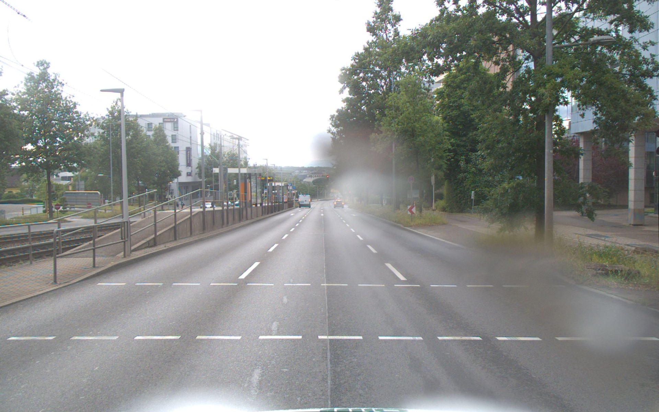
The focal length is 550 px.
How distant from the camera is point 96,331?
656 cm

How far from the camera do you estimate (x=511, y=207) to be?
15.7 meters

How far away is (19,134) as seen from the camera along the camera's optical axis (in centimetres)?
4140

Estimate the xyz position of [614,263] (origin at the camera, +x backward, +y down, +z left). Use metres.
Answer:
(-11.44, 1.21, -5.77)

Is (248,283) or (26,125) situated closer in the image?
(248,283)

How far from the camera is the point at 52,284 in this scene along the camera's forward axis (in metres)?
10.3

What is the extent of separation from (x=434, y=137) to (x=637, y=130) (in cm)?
2186

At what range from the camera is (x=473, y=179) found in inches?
1872

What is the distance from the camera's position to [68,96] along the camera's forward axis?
52.2 meters

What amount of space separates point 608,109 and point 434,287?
651cm

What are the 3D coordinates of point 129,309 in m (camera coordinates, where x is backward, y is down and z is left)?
(-8.02, 1.47, 2.97)

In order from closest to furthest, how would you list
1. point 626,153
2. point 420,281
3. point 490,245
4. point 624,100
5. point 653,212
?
point 420,281
point 624,100
point 626,153
point 490,245
point 653,212

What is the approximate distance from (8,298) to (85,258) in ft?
17.2

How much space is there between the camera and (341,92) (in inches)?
1835

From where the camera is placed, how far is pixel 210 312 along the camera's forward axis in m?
7.75

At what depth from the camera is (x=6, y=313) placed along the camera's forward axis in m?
7.75

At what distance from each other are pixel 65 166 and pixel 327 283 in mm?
51042

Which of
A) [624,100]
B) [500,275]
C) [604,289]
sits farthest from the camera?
[624,100]

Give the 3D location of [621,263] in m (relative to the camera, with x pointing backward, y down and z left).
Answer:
(-12.92, 1.34, -6.67)

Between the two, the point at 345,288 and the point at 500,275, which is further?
the point at 500,275

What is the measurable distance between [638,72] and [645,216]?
28.7 m

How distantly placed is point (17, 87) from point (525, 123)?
49413mm
